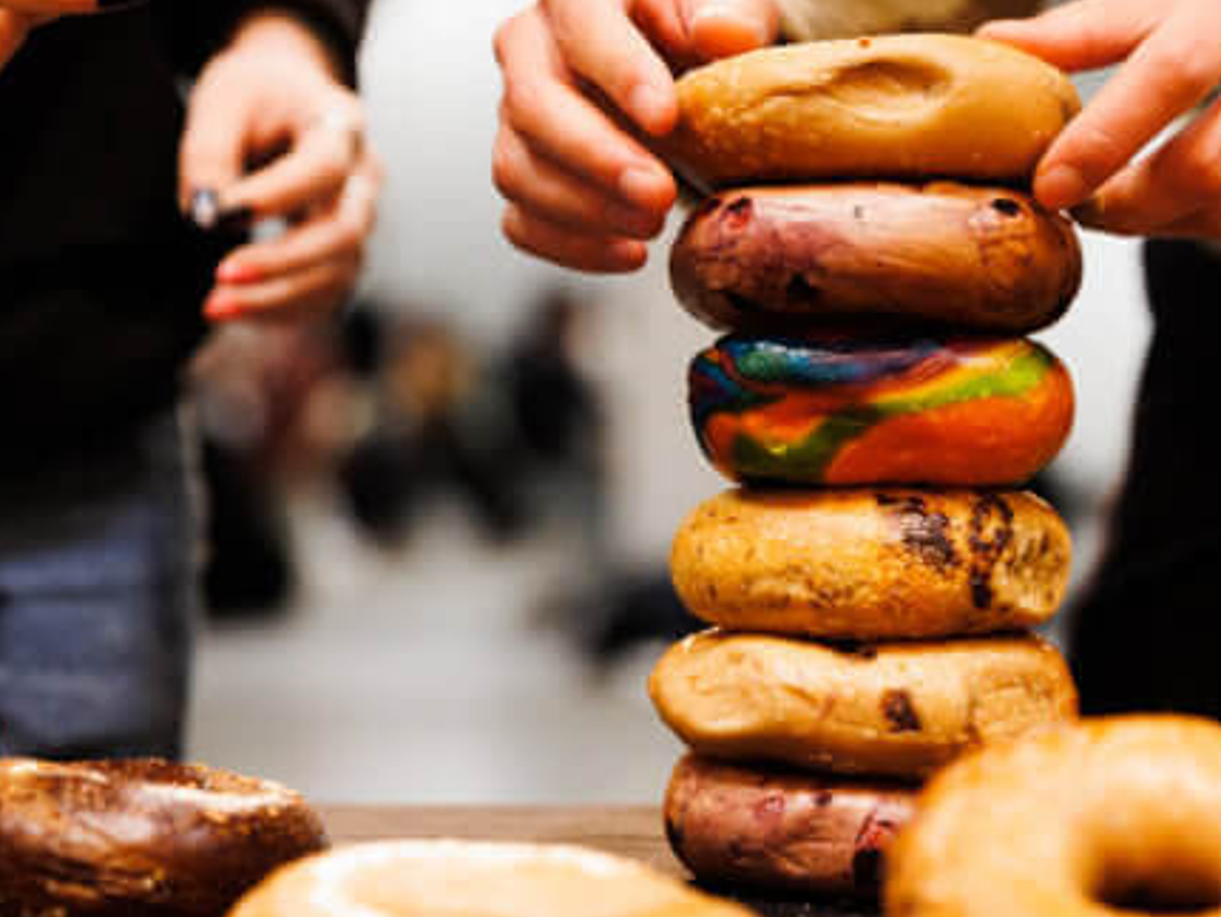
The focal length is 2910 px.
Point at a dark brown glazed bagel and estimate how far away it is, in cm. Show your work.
Location: (875, 259)
Endpoints: (674, 256), (1080, 259)
Apparent span = sqrt((1080 - 674)^2 + (259 - 256)^2) = 406 px
Real span ≈ 10.3 cm
Distance = focal length * real span / apparent span = 2910 * 10.3 / 406 = 73.8 cm
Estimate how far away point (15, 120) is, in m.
0.941
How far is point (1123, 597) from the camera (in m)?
1.059
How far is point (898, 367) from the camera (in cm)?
74.1
